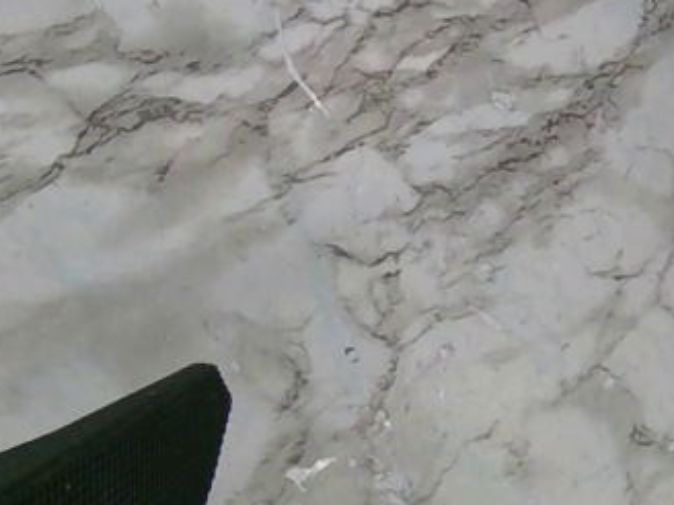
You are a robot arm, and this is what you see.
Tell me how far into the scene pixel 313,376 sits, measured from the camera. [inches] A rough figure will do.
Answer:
roughly 12 inches
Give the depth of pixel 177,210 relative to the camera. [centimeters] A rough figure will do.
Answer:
roughly 30 centimeters
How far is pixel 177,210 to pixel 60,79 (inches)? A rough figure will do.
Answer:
roughly 2 inches
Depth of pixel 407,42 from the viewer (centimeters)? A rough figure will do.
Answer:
roughly 33 centimeters
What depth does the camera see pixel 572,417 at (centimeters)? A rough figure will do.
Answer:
roughly 35 centimeters
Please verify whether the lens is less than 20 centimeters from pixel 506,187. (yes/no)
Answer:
no
